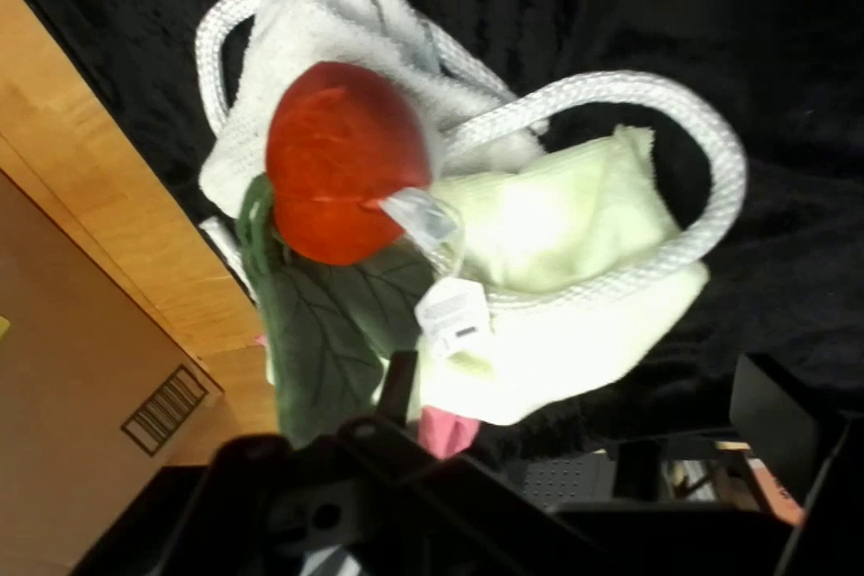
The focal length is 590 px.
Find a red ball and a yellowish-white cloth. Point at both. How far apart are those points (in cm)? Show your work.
Red ball: at (342, 161), depth: about 21.3 cm
Yellowish-white cloth: at (546, 209), depth: about 28.2 cm
Offset across the image: about 8.4 cm
Depth offset = 28.2 - 21.3 = 6.9 cm
Distance = sqrt(offset across the image^2 + depth offset^2) = sqrt(8.4^2 + 6.9^2) = 10.9 cm
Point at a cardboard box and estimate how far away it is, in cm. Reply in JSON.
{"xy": [50, 361], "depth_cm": 45.0}
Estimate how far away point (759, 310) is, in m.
0.323
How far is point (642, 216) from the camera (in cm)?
26.7
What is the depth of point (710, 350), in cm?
34.8
